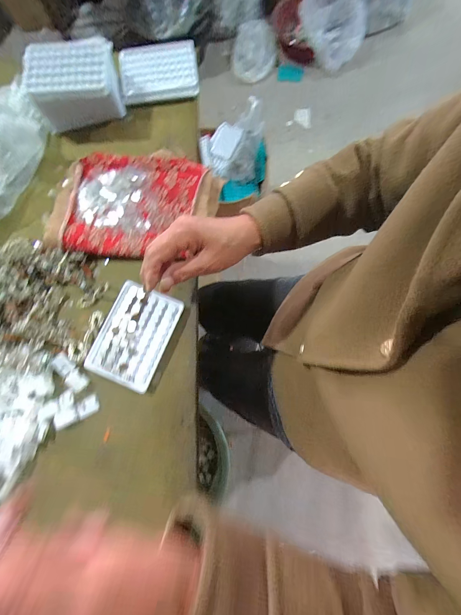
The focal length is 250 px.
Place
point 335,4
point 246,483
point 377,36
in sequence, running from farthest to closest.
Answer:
point 377,36 → point 335,4 → point 246,483

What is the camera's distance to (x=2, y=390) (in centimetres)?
32.5

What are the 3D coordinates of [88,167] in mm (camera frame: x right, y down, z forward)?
(-218, -216, 385)

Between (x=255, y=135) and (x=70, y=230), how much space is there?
72.5 centimetres

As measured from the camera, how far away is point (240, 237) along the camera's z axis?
276 millimetres

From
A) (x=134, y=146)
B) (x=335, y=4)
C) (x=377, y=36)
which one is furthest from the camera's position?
(x=377, y=36)

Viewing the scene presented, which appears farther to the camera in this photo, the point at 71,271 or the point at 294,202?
the point at 71,271

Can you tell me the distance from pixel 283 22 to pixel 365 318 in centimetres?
180.1

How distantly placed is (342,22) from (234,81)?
51.6 centimetres

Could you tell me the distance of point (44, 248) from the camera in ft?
1.146

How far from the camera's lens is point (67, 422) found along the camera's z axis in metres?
0.329

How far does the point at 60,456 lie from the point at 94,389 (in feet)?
0.284

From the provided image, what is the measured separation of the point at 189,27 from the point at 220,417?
202.5 centimetres

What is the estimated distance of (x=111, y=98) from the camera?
1.245 feet

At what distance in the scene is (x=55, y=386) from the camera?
337mm

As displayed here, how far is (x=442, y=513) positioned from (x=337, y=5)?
1700 mm

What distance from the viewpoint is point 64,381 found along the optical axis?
0.334m

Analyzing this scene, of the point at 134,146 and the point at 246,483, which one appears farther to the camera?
the point at 246,483

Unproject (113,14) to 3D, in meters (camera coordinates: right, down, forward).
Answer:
(-0.598, -1.500, 1.277)

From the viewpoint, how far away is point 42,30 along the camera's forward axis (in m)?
1.458

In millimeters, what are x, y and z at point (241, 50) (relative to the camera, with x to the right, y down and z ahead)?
(55, -1245, 1219)

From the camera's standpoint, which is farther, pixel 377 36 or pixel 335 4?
pixel 377 36

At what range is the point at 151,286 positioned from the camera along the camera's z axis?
27.3 cm
